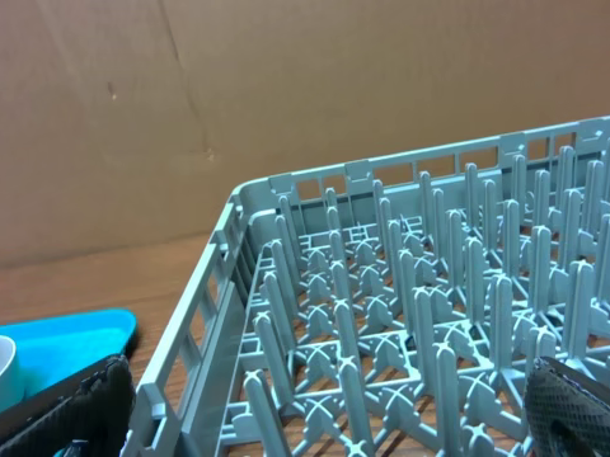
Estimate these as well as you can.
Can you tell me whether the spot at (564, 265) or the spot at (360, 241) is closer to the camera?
the spot at (564, 265)
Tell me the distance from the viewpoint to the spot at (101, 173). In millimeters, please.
616 mm
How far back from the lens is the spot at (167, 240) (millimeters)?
662 mm
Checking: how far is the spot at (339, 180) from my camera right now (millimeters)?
524 mm
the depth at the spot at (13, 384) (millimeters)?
354 mm
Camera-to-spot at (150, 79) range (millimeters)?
554 mm
